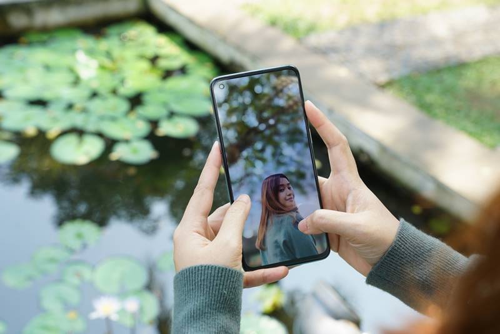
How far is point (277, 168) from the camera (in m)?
0.558
